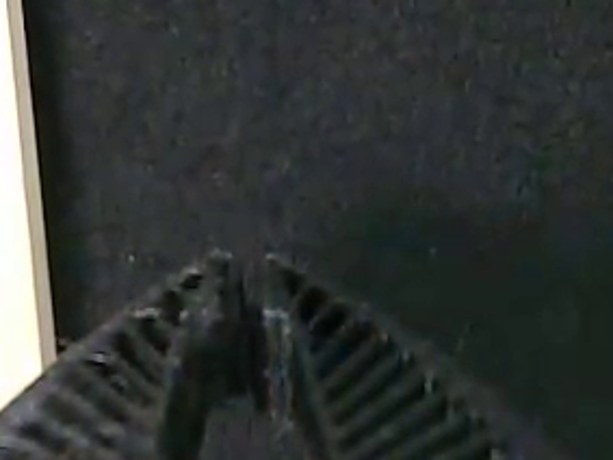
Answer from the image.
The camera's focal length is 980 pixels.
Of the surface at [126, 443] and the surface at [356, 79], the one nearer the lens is the surface at [126, 443].
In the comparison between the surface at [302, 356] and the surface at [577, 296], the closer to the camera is the surface at [302, 356].
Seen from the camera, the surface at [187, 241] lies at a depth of 6.1in.
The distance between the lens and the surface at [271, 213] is 6.1in.
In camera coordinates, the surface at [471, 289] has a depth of 6.1in.
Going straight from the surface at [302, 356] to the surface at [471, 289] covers 1.9in.
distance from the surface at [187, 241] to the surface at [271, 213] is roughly 0.5in
